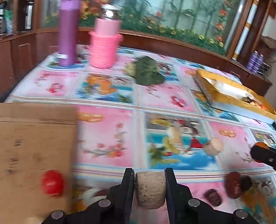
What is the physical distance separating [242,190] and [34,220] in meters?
0.282

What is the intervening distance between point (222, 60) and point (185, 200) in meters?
1.535

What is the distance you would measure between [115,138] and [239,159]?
238 millimetres

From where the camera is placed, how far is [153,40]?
1189 millimetres

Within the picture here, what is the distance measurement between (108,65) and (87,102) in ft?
0.607

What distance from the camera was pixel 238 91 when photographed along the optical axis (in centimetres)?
52.1

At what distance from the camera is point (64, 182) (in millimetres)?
163

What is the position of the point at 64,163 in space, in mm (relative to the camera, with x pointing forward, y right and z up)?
(186, -100, -65)

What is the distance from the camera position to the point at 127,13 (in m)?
1.144

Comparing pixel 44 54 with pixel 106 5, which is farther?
pixel 44 54

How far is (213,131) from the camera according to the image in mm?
305

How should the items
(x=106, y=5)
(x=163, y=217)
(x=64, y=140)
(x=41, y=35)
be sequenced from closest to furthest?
(x=163, y=217) → (x=64, y=140) → (x=106, y=5) → (x=41, y=35)

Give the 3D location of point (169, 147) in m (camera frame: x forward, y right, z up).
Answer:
(0.249, 0.051, -0.057)

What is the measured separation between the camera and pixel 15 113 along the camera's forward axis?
0.216 m

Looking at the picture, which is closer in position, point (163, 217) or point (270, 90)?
point (163, 217)

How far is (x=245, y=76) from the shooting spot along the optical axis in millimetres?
1263

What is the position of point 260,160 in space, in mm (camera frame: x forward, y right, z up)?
(152, 158, -58)

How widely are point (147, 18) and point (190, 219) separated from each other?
4.606 feet

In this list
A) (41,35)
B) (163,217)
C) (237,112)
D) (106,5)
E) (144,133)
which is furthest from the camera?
(41,35)

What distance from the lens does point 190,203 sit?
67 mm

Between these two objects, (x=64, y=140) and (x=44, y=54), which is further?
(x=44, y=54)

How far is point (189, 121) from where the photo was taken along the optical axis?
12.32 inches

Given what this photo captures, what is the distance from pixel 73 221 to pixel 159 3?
143.7cm
